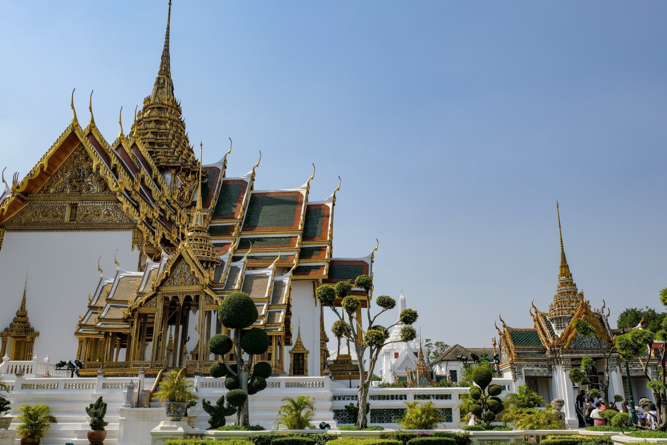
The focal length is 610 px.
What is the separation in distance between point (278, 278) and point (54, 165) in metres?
9.90

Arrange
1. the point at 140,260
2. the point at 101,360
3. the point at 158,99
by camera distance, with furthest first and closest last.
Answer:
the point at 158,99
the point at 140,260
the point at 101,360

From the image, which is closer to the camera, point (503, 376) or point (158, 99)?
point (503, 376)

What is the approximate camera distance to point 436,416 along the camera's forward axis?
11.8 m

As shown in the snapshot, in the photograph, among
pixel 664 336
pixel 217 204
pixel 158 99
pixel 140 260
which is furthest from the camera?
pixel 158 99

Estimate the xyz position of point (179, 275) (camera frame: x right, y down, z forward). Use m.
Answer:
(-3.56, 1.23, 14.24)

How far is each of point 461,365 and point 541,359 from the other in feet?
91.8

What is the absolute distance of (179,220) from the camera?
21.5 meters

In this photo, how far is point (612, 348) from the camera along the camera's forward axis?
18499mm

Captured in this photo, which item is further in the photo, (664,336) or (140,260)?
(140,260)

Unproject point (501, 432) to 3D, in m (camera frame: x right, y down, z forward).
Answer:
(2.67, 3.33, 9.67)

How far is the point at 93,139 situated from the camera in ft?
69.3

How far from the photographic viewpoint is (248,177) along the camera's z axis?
86.8 ft

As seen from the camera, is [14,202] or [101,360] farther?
[14,202]

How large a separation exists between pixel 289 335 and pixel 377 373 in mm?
48105

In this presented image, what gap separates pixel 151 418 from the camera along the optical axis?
11.3 meters

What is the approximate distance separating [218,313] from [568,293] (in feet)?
52.6

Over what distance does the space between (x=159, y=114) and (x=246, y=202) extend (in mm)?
7353

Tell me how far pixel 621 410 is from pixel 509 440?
26.4ft

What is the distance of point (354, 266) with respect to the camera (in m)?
24.1

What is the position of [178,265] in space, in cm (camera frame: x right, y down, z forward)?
(-361, 101, 1431)

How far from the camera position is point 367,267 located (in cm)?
2394

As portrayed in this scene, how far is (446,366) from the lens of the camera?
156 ft
